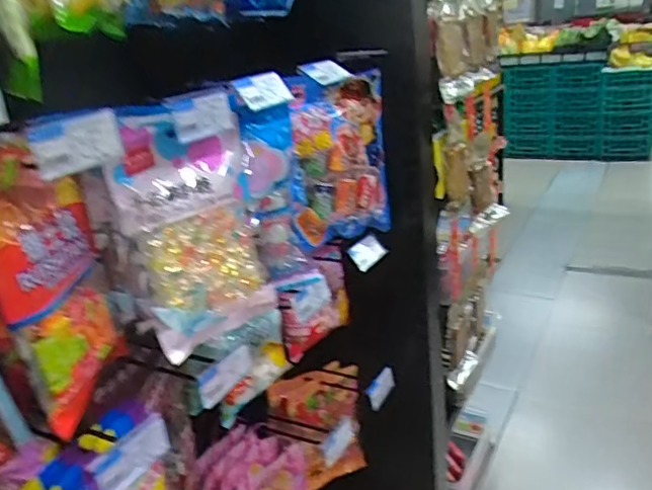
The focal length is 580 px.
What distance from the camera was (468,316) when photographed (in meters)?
1.324

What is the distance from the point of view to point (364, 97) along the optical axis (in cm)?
98.5

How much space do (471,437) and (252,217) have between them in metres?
1.397

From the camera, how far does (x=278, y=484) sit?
3.663 ft

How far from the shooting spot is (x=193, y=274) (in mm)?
639

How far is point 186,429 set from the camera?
80.8 centimetres

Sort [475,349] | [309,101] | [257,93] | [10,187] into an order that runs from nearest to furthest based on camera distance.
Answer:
[10,187]
[257,93]
[309,101]
[475,349]

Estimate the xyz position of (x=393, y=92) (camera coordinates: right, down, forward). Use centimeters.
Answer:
(11.6, -26.3, 99.6)

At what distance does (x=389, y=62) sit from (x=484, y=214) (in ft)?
1.674

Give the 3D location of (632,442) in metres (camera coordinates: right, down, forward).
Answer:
(1.170, 0.756, 2.203)

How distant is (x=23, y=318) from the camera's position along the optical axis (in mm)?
503

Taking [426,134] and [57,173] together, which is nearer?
[57,173]

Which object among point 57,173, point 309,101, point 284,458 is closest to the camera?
point 57,173

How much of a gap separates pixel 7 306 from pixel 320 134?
56.7 centimetres

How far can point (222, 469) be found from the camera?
1119 mm

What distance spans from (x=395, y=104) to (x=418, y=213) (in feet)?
0.655

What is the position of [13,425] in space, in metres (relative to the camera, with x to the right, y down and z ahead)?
(-0.302, 0.175, 0.557)

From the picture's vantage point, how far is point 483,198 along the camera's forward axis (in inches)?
51.38

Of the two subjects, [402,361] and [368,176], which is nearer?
[368,176]

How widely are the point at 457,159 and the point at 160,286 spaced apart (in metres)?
0.722

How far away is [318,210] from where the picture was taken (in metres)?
0.956

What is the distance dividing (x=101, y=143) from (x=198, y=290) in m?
0.212
